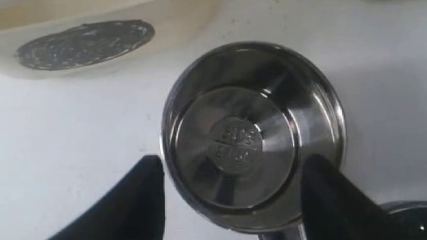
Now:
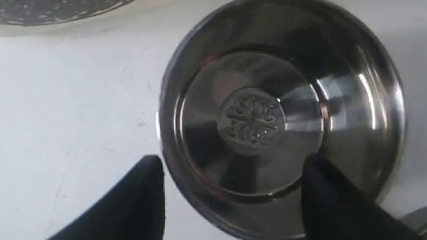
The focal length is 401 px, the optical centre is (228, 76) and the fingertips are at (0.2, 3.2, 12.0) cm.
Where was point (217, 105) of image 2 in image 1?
[206, 132]
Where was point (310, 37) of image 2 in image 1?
[275, 72]
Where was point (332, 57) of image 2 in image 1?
[293, 87]
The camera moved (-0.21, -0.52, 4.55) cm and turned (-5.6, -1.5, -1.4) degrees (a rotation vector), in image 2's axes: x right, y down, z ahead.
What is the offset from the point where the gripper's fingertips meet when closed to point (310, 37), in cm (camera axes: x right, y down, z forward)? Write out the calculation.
Same point in image 1: (275, 72)
Lens distortion: small
Corrected for the turn = (275, 72) rotated by (5.6, 1.5, 1.4) degrees = (287, 34)
Disparity in x = 287 - 310 = -23 px
Pixels from centre = 287 - 228 = 59 px
Depth = (focal length * move right - pixels from centre * move ahead) / disparity = (401 * (-0.21) - 59 * 4.55) / (-23) = (-84.21 - 268.45) / (-23) = -352.66 / (-23) = 15.3 cm
Right of the camera = (x - centre x) * depth / focal length = (310 - 228) * 15.3 / 401 = 3.1 cm
Down from the camera = (y - centre y) * depth / focal length = (37 - 76) * 15.3 / 401 = -1.5 cm
From the fingertips = (right, down, depth) - fingertips = (3.1, -1.5, 15.3) - (0.2, 3.2, 12.0) = (2.9, -4.7, 3.3) cm
Between the fingers? no
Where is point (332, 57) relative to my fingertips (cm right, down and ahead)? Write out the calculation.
Same point in image 1: (293, 87)
Lens distortion: small
Corrected for the turn = (293, 87) rotated by (5.6, 1.5, 1.4) degrees = (304, 49)
Disparity in x = 304 - 332 = -28 px
Pixels from centre = 304 - 228 = 76 px
Depth = (focal length * move right - pixels from centre * move ahead) / disparity = (401 * (-0.21) - 76 * 4.55) / (-28) = (-84.21 - 345.8) / (-28) = -430.01 / (-28) = 15.4 cm
Right of the camera = (x - centre x) * depth / focal length = (332 - 228) * 15.4 / 401 = 4.0 cm
Down from the camera = (y - centre y) * depth / focal length = (57 - 76) * 15.4 / 401 = -0.7 cm
From the fingertips = (right, down, depth) - fingertips = (4.0, -0.7, 15.4) - (0.2, 3.2, 12.0) = (3.8, -3.9, 3.4) cm
Between the fingers? no
